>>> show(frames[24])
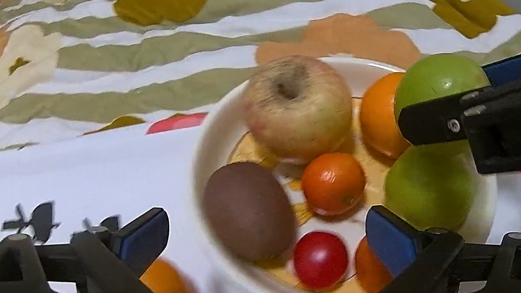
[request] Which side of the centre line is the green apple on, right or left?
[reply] right
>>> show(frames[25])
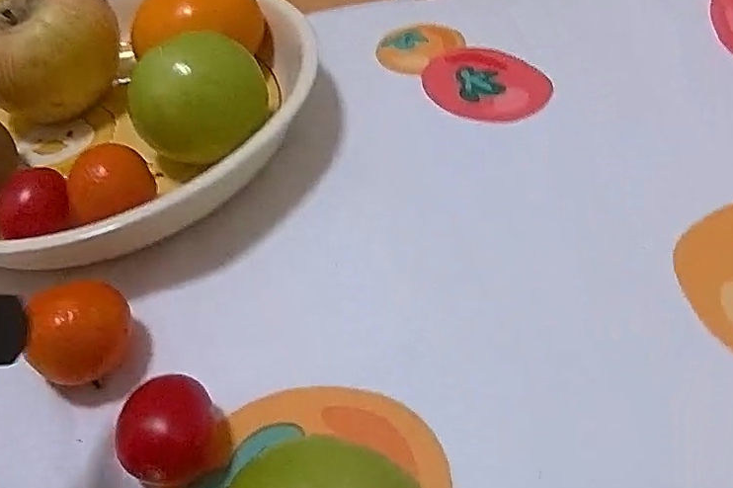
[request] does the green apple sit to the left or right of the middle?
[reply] left
